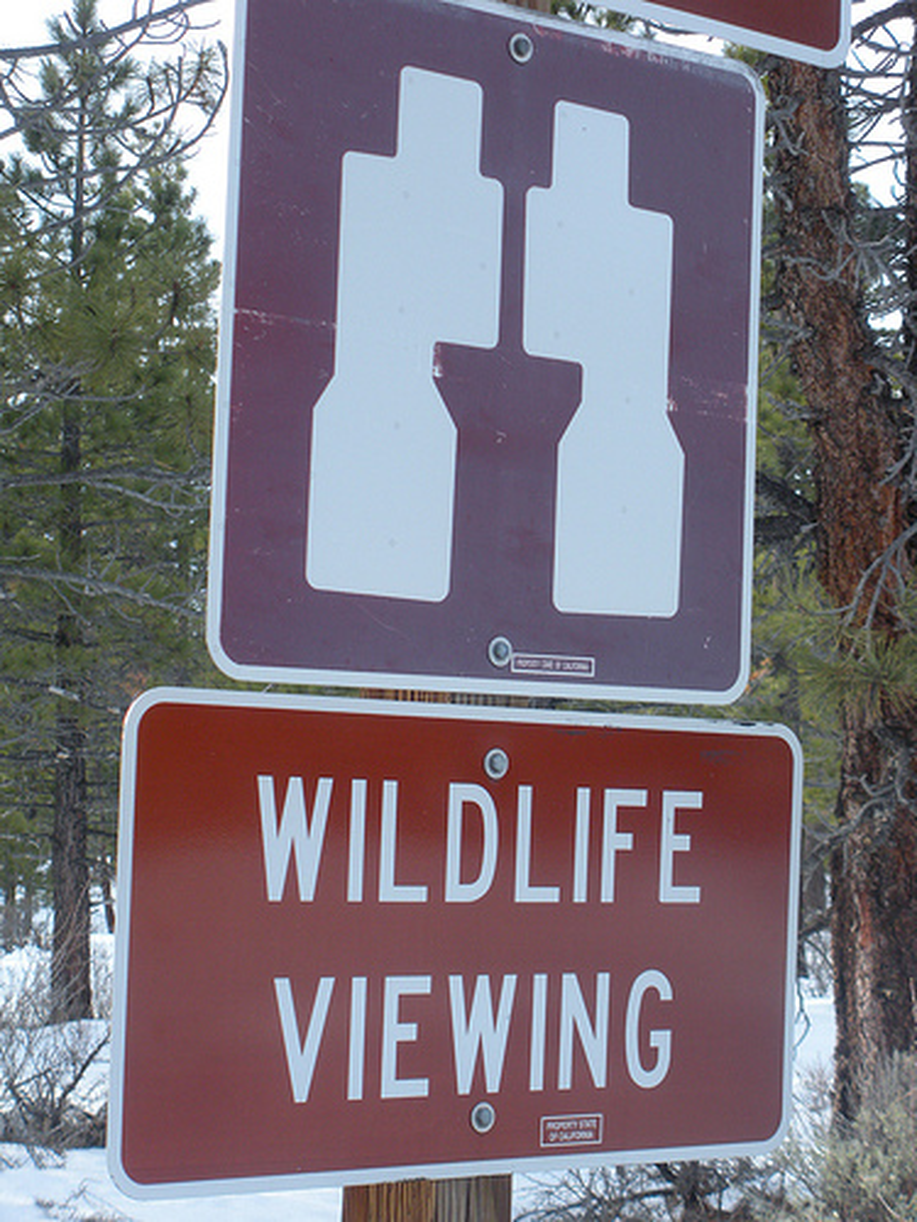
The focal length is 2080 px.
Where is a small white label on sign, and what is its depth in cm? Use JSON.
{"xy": [551, 665], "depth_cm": 187.8}
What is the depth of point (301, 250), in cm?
182.7
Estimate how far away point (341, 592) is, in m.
1.806
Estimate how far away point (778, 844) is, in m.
2.003
